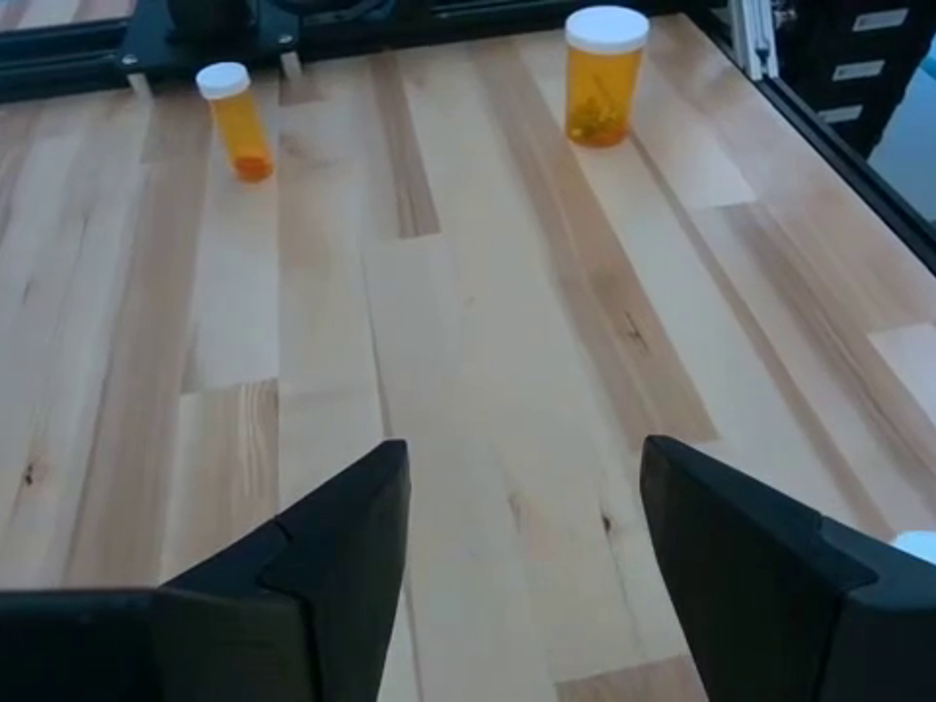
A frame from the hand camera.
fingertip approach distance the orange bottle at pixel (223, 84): 10.4in.
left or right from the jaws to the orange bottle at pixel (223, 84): Left.
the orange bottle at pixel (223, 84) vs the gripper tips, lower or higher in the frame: Higher.
